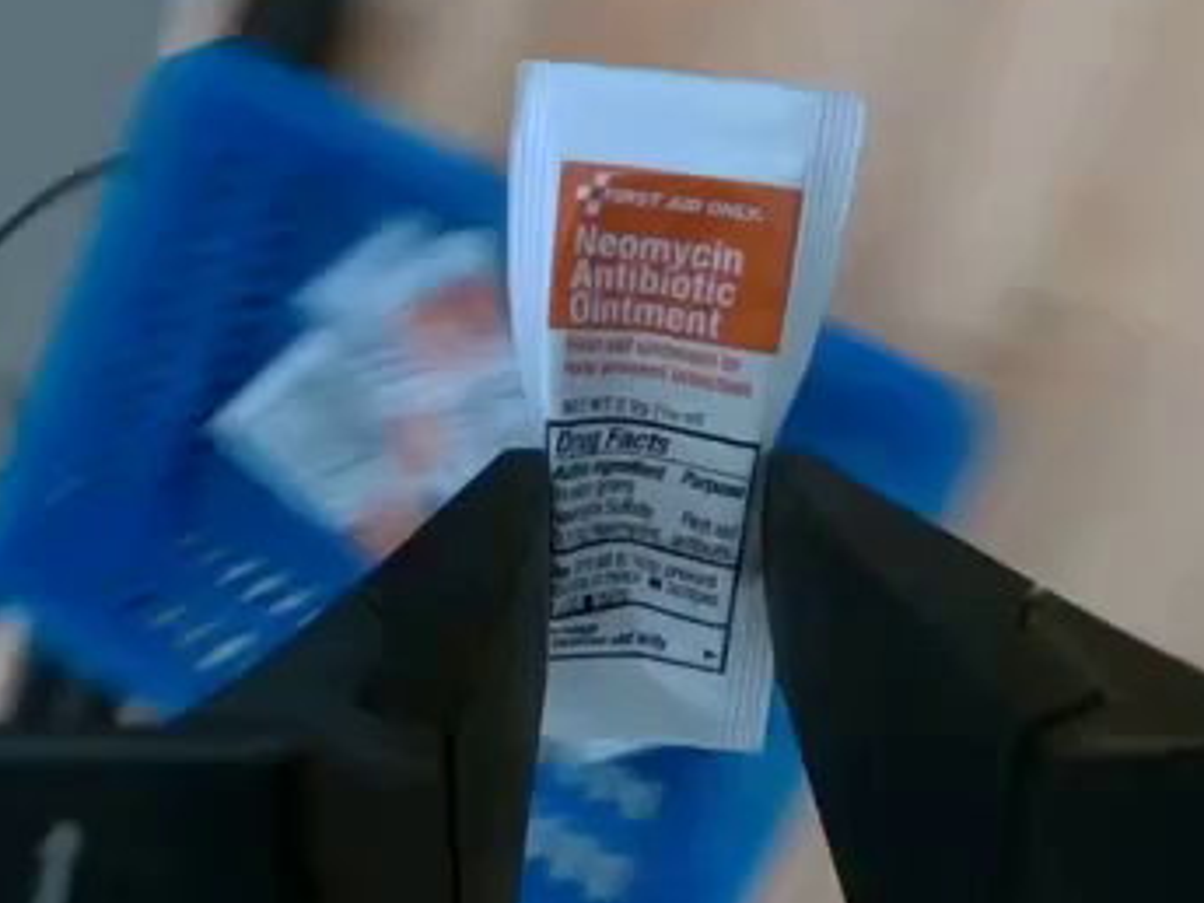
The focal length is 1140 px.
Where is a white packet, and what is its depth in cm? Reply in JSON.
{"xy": [677, 166], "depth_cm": 9.9}
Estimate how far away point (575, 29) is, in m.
0.243
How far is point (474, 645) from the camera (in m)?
0.067
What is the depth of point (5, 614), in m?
0.210
